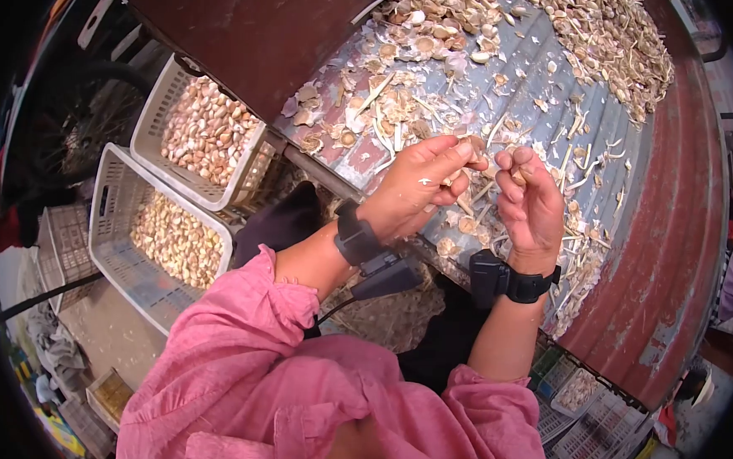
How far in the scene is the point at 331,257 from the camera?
0.233 metres

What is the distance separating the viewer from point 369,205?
232mm

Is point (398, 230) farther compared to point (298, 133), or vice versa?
point (298, 133)

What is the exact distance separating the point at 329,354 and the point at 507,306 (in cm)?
26.7

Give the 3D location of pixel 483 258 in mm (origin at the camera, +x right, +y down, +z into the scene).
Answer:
(128, 33, 262)

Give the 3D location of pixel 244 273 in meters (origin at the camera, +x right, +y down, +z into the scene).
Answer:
(-0.125, 0.045, 0.238)

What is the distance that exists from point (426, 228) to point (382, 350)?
0.238 m

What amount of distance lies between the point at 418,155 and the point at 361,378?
0.794 feet

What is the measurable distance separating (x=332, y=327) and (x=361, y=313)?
3.28 inches

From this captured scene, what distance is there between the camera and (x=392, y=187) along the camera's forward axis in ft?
0.724

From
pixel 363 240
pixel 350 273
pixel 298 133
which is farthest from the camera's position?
pixel 298 133

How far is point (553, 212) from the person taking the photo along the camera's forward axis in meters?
0.194

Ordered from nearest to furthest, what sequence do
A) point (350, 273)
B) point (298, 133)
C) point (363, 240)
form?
point (363, 240) < point (350, 273) < point (298, 133)

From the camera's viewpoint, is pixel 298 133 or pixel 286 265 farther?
pixel 298 133

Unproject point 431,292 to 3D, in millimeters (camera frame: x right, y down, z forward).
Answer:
(174, 170, 665)

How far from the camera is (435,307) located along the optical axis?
2.383ft

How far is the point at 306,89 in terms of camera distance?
0.281m

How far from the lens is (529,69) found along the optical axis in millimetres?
307

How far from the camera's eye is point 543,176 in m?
0.192

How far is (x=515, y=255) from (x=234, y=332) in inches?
11.75

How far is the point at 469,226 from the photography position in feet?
1.016

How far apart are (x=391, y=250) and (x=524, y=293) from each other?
0.517 ft
